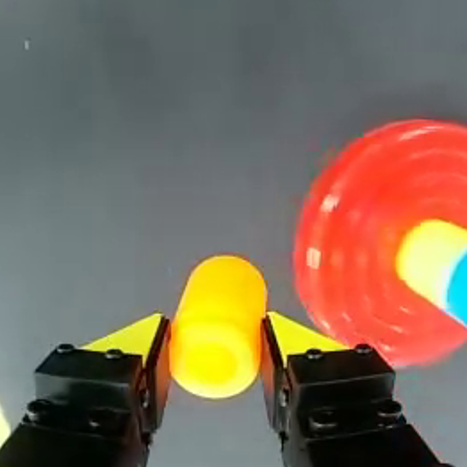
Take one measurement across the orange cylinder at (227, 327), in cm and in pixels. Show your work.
Actual size: about 2.7 cm
Opposite edges: (174, 320), (259, 332)
Size in pixels = sqrt((259 - 174)^2 + (332 - 320)^2) = 86 px
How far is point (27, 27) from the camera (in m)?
0.211
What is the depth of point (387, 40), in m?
0.211
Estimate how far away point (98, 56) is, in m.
0.214
